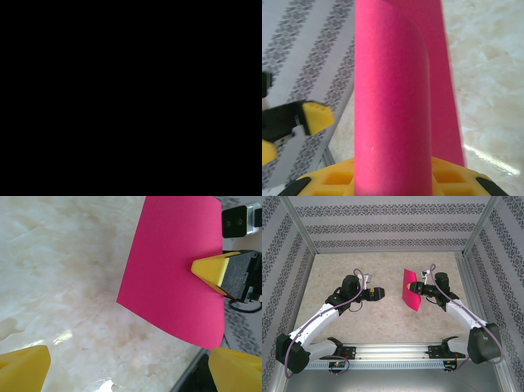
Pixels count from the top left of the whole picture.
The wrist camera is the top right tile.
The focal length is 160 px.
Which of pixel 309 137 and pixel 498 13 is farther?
pixel 309 137

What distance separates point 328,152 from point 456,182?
73.9 cm

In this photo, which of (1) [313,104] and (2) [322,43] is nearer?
(1) [313,104]

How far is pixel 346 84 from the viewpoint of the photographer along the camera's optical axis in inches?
30.48

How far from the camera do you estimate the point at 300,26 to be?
65.5 cm

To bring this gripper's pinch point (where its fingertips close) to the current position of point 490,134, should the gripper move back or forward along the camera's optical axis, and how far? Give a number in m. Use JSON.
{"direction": "forward", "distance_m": 0.152}

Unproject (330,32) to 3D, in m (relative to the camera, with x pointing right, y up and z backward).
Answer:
(-0.281, 0.302, -0.711)

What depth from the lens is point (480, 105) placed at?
0.275 m

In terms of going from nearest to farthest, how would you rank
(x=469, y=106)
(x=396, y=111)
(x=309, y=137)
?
(x=396, y=111)
(x=469, y=106)
(x=309, y=137)

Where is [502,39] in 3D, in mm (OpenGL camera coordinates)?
(201, 111, -292)

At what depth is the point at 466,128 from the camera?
279mm

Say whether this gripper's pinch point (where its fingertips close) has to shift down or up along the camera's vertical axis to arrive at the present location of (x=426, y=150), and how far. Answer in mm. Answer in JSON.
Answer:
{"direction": "up", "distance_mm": 17}

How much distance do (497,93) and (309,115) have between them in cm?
30.8

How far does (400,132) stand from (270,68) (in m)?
0.757

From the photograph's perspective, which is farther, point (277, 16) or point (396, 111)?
point (277, 16)

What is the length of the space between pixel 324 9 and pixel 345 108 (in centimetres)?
44.7

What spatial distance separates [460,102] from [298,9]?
71.7cm

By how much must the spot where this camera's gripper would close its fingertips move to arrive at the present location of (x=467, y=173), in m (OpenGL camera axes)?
(0.030, 0.005, 0.027)

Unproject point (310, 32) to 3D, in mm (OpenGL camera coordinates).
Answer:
(-350, 286, -675)

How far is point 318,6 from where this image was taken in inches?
26.62

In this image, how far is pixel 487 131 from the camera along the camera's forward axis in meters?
0.251

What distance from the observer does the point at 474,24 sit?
0.359m

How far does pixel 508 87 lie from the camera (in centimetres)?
25.3

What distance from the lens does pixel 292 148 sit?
2.268 feet

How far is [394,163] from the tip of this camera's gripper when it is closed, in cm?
4.5

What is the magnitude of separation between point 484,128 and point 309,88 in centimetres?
68.2

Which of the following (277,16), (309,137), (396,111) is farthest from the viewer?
(309,137)
